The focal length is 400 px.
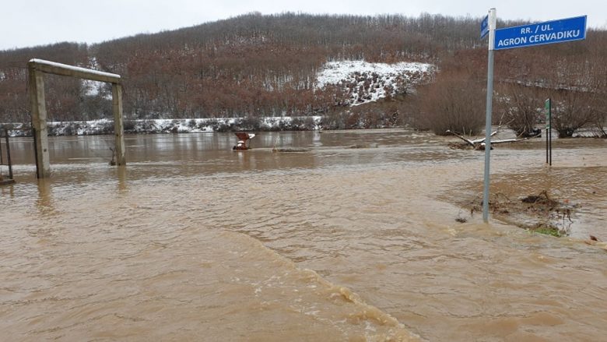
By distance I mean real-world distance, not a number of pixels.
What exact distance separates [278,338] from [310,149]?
84.9 feet

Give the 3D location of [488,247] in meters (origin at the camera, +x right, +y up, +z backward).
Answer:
(2.49, -1.03, -5.41)

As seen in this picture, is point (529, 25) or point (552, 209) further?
point (552, 209)

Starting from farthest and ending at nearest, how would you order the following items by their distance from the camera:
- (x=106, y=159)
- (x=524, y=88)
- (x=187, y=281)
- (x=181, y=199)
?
(x=524, y=88) > (x=106, y=159) > (x=181, y=199) > (x=187, y=281)

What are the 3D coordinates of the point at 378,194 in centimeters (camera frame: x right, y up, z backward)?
(181, -56, -970)

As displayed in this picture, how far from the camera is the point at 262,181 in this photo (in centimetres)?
1261

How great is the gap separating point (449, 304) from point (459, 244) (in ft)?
6.80

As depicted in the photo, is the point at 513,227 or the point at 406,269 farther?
the point at 513,227

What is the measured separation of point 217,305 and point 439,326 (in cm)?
198

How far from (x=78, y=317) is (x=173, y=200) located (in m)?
5.94

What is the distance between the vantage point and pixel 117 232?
21.7ft

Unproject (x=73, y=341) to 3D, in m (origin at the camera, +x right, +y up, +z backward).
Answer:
(-1.85, -1.37, -3.23)

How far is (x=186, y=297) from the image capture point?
399cm

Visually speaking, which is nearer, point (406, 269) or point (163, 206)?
point (406, 269)

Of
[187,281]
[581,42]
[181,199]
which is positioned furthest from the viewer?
[581,42]

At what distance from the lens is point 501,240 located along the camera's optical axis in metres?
5.72

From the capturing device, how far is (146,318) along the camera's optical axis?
3.58 m

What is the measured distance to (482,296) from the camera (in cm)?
385

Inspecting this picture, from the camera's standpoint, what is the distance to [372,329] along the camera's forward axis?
3305mm

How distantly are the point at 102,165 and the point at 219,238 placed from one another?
15.8m

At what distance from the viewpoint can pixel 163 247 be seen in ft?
18.8

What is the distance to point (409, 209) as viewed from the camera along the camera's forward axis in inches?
309

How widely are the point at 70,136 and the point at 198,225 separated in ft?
274
